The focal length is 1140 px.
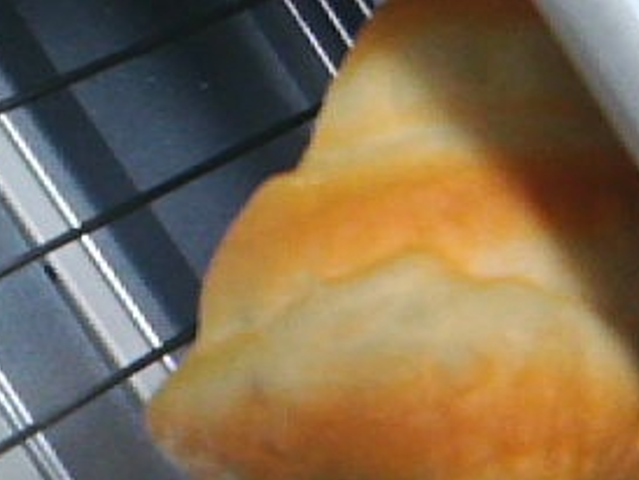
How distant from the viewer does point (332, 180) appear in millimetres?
113

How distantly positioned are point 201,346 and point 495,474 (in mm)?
36

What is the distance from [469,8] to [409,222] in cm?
2.5

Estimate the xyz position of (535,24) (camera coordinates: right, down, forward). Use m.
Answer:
(0.021, -0.021, 0.112)

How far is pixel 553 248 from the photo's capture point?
10.3 centimetres

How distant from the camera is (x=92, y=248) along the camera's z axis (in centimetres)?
23.3

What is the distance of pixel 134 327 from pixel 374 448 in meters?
0.138

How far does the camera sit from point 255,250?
0.377 feet

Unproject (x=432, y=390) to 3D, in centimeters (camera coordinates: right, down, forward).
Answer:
(1.0, 1.3, 9.7)

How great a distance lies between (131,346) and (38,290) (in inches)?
0.78

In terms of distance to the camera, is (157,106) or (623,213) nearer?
(623,213)

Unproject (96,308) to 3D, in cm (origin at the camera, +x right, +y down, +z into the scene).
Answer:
(-4.2, 1.3, 22.9)

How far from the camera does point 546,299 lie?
0.101 metres

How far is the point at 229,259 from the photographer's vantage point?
0.118 m

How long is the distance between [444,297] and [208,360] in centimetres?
2.6

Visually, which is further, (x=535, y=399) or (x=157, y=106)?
(x=157, y=106)

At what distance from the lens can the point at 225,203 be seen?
251 mm

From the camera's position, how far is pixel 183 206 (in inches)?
9.64

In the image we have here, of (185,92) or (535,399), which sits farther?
(185,92)

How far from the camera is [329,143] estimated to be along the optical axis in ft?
0.383
